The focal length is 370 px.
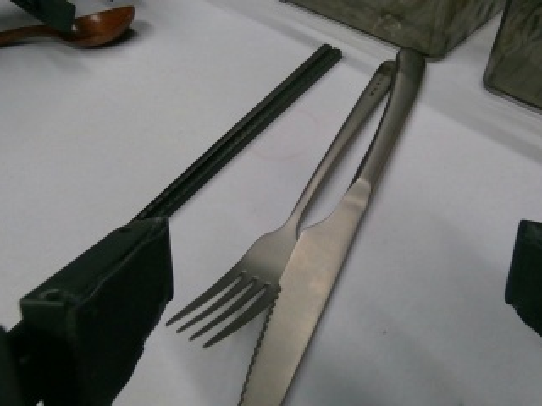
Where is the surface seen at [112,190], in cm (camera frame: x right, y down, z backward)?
(-8.2, -0.7, -19.8)

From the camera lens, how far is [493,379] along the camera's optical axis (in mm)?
114

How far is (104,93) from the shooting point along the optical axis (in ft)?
0.829

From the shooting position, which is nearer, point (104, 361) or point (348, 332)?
point (104, 361)

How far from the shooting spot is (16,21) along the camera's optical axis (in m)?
0.340

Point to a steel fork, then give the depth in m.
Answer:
(282, 246), 0.158 m

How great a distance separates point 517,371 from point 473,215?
0.062 meters

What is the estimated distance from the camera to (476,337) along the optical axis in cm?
12.2

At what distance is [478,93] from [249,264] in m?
0.152

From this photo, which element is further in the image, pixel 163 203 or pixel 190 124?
pixel 190 124

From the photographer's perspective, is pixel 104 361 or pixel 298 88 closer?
pixel 104 361

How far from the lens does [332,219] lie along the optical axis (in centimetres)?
16.0

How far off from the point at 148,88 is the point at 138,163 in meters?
0.067

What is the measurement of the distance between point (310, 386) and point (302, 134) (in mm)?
123

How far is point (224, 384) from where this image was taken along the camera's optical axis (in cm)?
13.1

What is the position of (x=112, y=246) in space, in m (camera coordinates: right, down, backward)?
(-0.032, 0.009, -0.076)

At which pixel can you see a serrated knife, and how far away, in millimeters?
(327,246), 153 millimeters

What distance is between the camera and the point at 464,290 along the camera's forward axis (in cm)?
13.2

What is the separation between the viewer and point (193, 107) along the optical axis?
0.743 feet
